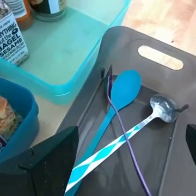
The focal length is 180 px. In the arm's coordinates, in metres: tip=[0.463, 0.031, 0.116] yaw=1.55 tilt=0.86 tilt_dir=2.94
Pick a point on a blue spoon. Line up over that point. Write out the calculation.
Blue spoon: at (121, 89)
Going straight down, the gripper lands at: (108, 156)
Gap right in the picture ≈ 0.019 m
Gap up in the picture ≈ 0.091 m
Picture right, in the arm's axes = (cos(yaw), sin(yaw)) = (cos(1.55), sin(1.55)) = (0.021, 1.000)
Picture up, in the arm's axes = (-sin(yaw), cos(yaw)) = (-1.000, 0.021)
Move = gap right × picture right + gap up × picture up = 0.019 × (0.021, 1.000) + 0.091 × (-1.000, 0.021) = (-0.091, 0.021) m
New position = tip + move = (0.463, 0.031) + (-0.091, 0.021) = (0.372, 0.052) m
Distance to move = √((-0.091)² + 0.021²) = 0.093 m
Lined up before the move (within 0.02 m)? 0.093 ≥ 0.02, so no
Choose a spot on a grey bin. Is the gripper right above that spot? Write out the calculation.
Grey bin: at (190, 81)
Going straight down, the gripper lands at: (108, 156)
Gap right in the picture ≈ 0.094 m
Gap up in the picture ≈ 0.085 m
Picture right, in the arm's axes = (cos(yaw), sin(yaw)) = (cos(1.55), sin(1.55)) = (0.021, 1.000)
Picture up, in the arm's axes = (-sin(yaw), cos(yaw)) = (-1.000, 0.021)
Move = gap right × picture right + gap up × picture up = 0.094 × (0.021, 1.000) + 0.085 × (-1.000, 0.021) = (-0.083, 0.096) m
New position = tip + move = (0.463, 0.031) + (-0.083, 0.096) = (0.380, 0.127) m
Distance to move = √((-0.083)² + 0.096²) = 0.127 m
Lined up (within 0.02 m)? 0.127 ≥ 0.02, so no
